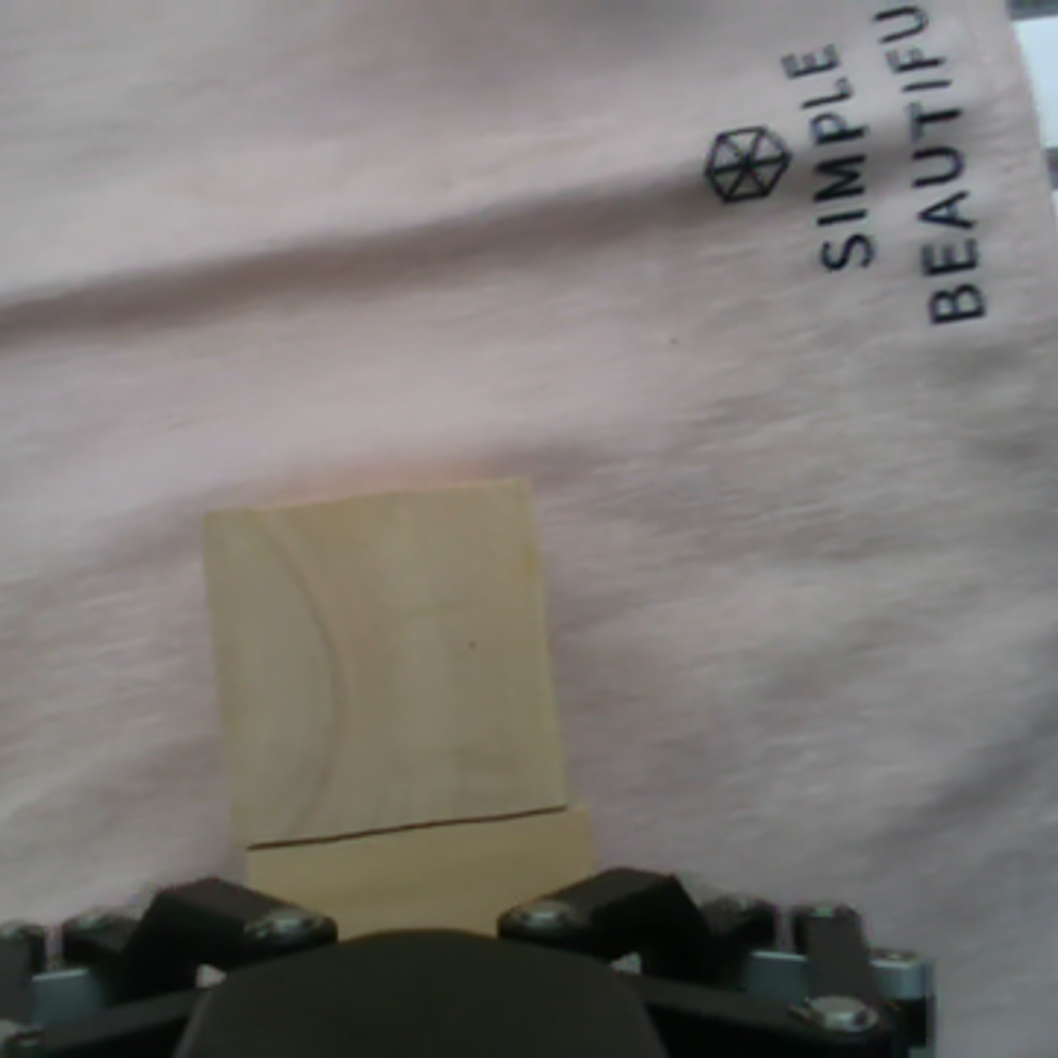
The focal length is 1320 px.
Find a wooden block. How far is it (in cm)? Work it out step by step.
Pixel: (377, 589)
Edge pixels: (365, 498), (403, 825)
Size in the image = sqrt((403 - 365)**2 + (825 - 498)**2) = 329 px
Actual size ~ 5.8 cm
Depth = focal length * actual size / size in the image = 1320 * 5.8 / 329 = 23.3 cm
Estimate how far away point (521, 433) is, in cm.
29.5
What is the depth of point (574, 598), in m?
0.29
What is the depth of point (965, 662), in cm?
29.4
